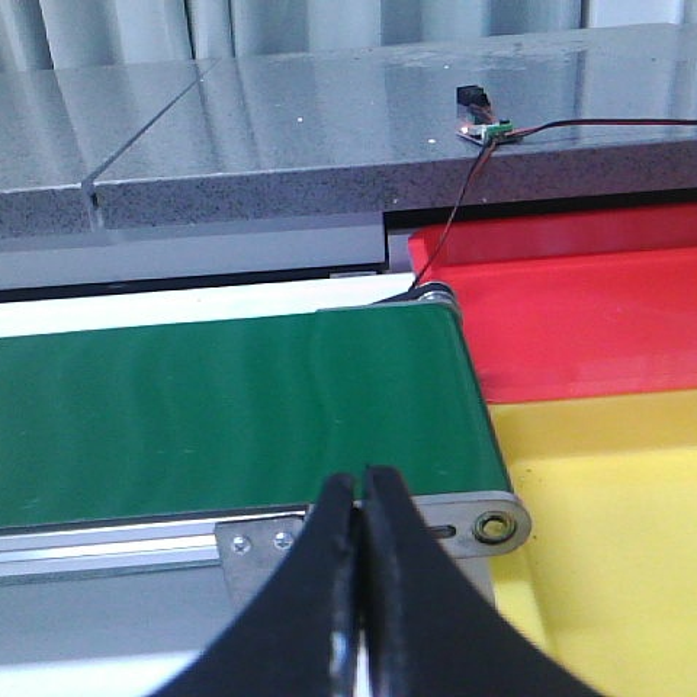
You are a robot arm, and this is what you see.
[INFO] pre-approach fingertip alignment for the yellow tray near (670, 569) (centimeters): 12.9 right, then 13.2 down
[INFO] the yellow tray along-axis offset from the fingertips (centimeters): 15.5
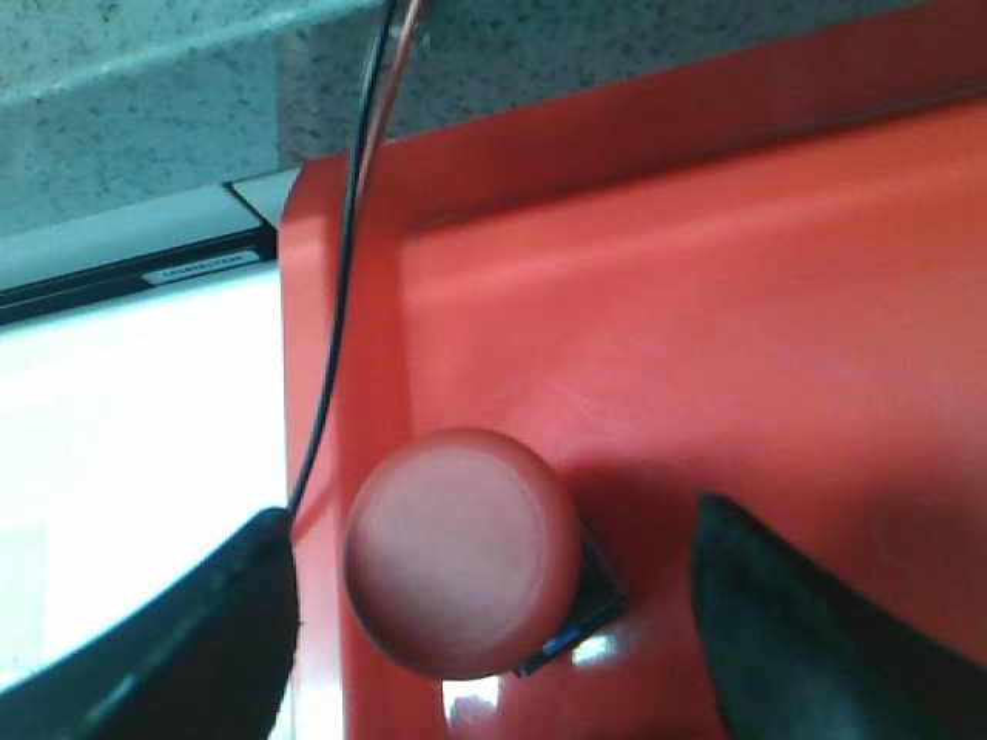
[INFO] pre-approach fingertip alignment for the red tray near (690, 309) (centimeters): 5.0 right, then 1.1 up
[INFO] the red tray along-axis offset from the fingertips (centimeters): 9.5
